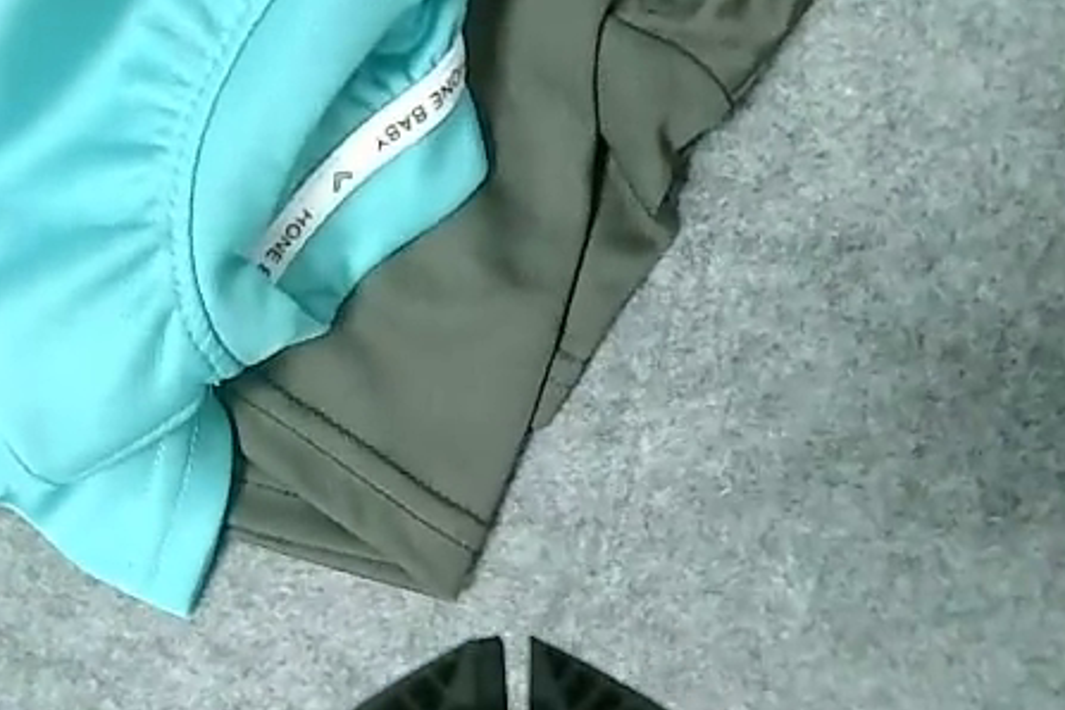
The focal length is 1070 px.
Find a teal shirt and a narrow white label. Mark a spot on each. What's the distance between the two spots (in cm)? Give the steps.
Teal shirt: at (146, 79), depth ≈ 20.5 cm
Narrow white label: at (425, 103), depth ≈ 22.1 cm
Difference across the image ≈ 5.1 cm
Depth difference = 22.1 − 20.5 = 1.6 cm
Distance = √(difference across the image² + depth difference²) = √(5.1² + 1.6²) = 5.3 cm
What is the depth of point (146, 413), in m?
0.22
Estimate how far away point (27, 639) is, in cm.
26.8
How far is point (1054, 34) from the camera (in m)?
0.23
